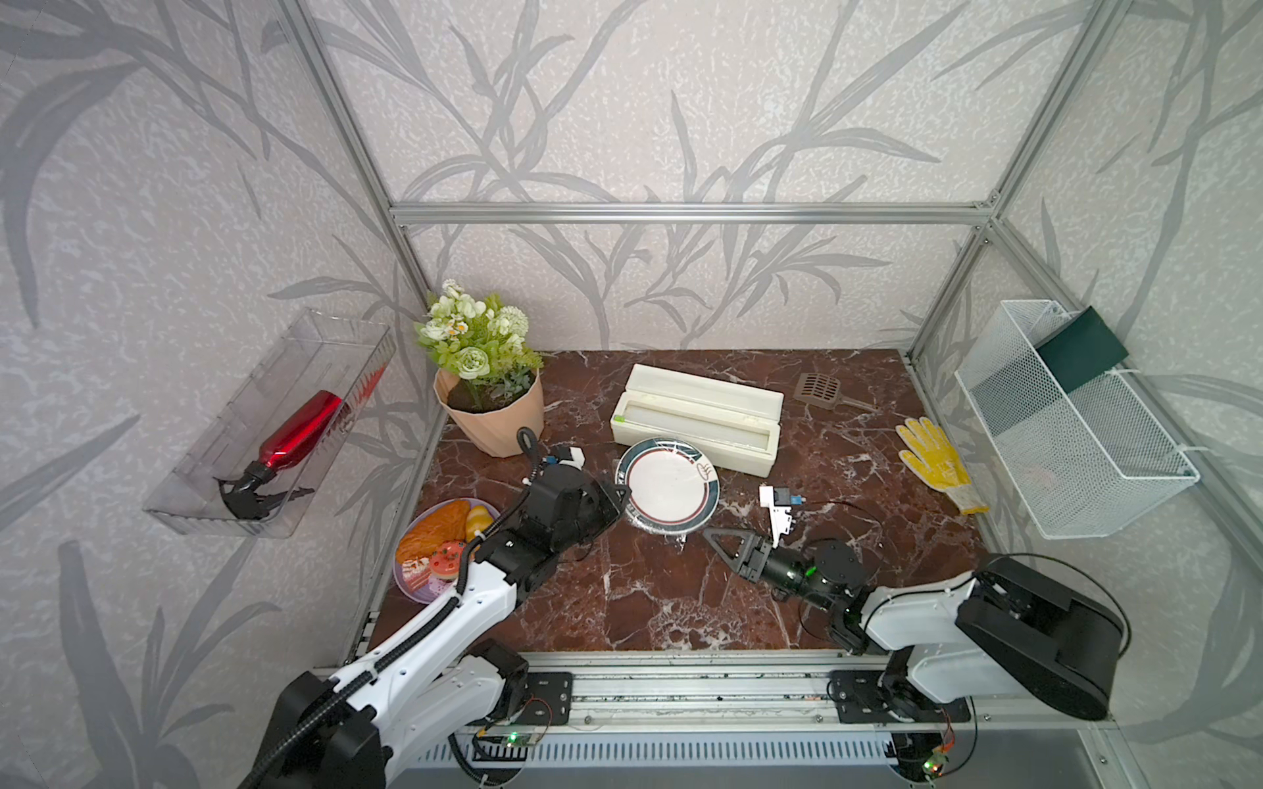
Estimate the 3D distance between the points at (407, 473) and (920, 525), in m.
1.07
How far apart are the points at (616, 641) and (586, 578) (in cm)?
12.1
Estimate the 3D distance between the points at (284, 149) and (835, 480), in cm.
110.7
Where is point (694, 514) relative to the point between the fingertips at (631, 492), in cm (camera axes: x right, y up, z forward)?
10.7, -3.6, -0.2
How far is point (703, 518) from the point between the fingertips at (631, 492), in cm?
12.8
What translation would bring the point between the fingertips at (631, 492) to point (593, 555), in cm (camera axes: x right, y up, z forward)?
-7.6, -13.4, 8.8
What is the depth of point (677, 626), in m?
0.82
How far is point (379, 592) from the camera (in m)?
0.89
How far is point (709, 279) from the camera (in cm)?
111.7
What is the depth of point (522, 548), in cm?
59.3
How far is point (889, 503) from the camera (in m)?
0.97
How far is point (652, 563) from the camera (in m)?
0.90
